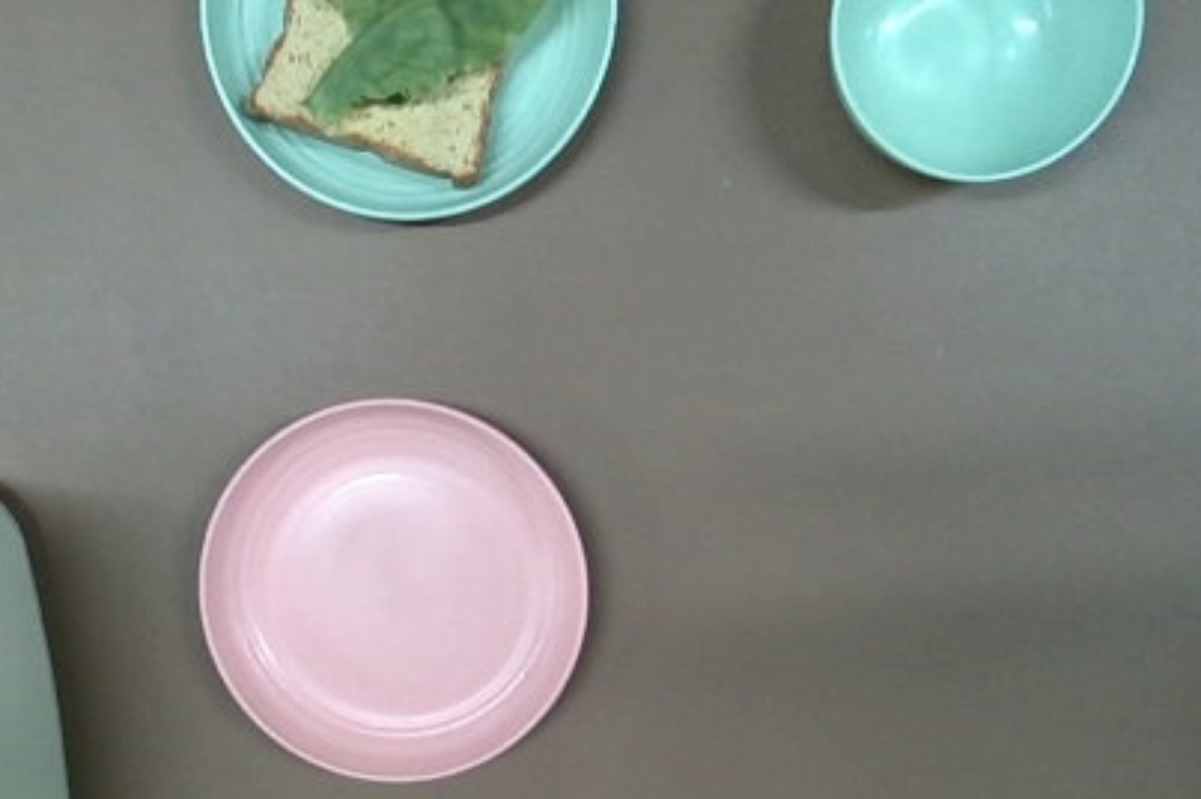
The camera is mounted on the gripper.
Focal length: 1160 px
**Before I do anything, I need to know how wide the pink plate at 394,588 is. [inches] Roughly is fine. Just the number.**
8

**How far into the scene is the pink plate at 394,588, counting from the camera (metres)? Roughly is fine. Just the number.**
0.61

